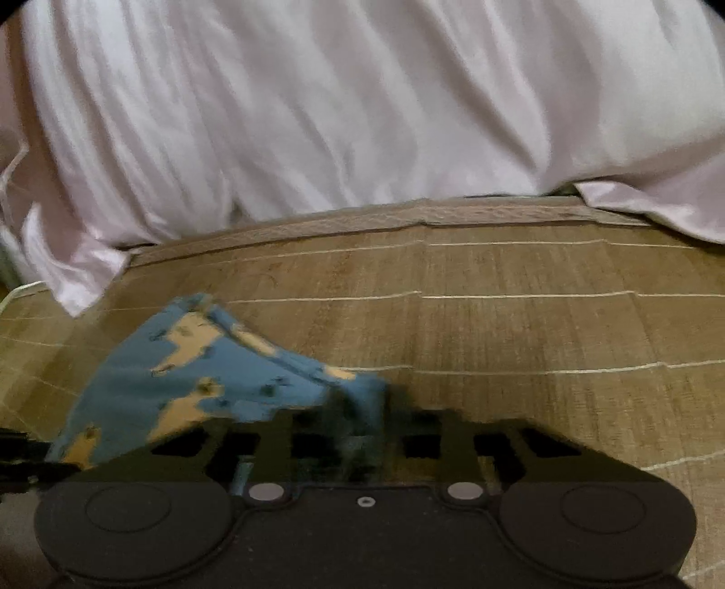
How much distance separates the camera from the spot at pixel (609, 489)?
Roughly 4.7 cm from the viewpoint.
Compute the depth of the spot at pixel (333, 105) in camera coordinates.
Around 28.9 cm.
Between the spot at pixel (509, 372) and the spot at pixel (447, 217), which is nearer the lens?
The nearer one is the spot at pixel (509, 372).
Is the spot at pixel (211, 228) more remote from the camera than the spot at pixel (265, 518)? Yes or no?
Yes
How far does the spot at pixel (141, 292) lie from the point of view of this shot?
Looks like 35.5 cm.
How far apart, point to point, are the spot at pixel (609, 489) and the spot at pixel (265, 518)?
Roughly 6.5 cm in a straight line.
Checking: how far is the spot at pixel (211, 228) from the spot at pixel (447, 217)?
~33.2 cm
